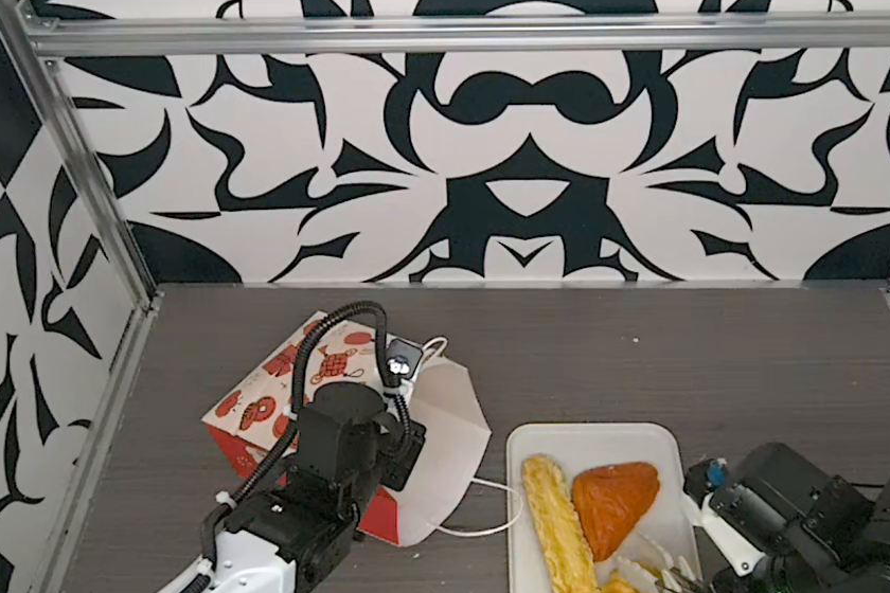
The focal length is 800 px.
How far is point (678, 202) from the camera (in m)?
1.159
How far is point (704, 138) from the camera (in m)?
1.096
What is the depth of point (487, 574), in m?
0.921
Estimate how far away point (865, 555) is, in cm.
46.6
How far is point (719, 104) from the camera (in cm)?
104.9
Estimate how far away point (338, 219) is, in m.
1.177
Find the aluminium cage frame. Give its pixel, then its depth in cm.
(53, 38), 94.7 cm
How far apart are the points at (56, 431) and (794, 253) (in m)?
1.084
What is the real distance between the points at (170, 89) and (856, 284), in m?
1.035
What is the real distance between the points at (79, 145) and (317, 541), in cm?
73.9
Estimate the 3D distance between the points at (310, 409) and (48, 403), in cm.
59.1
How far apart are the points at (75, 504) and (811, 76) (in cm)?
109.9
